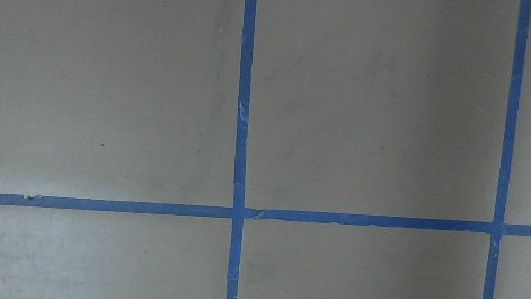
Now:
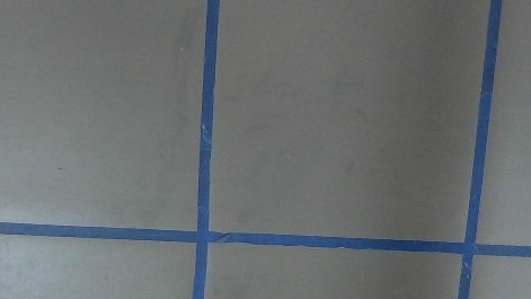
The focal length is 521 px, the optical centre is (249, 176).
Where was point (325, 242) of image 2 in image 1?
[356, 219]
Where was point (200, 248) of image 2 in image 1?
[235, 224]
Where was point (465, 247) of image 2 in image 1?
[493, 227]
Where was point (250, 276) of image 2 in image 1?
[283, 252]
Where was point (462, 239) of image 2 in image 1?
[491, 219]
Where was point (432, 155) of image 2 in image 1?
[462, 135]
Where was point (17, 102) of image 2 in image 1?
[62, 80]
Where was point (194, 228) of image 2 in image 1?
[230, 204]
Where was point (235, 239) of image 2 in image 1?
[269, 216]
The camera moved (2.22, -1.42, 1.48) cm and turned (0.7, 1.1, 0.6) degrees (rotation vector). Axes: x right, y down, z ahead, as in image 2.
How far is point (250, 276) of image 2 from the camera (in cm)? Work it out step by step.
Match in image 1: (283, 252)
Lens distortion: small
Corrected for the turn = (283, 252) rotated by (-0.7, -1.1, -0.6) degrees = (274, 258)
Parallax in x = 274 − 250 = 24 px
Pixels from centre = 274 − 249 = 25 px
Depth = (focal length × move right − pixels from centre × move ahead) ÷ parallax = (521 × 2.22 − 25 × 1.48) ÷ 24 = (1156.62 − 37) ÷ 24 = 1119.62 ÷ 24 = 46.7 cm
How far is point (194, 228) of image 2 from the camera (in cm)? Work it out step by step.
Match in image 1: (230, 204)
Lens distortion: small
Corrected for the turn = (230, 204) rotated by (-0.7, -1.1, -0.6) degrees = (220, 211)
Parallax in x = 220 − 194 = 26 px
Pixels from centre = 220 − 249 = -29 px
Depth = (focal length × move right − pixels from centre × move ahead) ÷ parallax = (521 × 2.22 − (-29) × 1.48) ÷ 26 = (1156.62 − (-42.92)) ÷ 26 = 1199.54 ÷ 26 = 46.1 cm
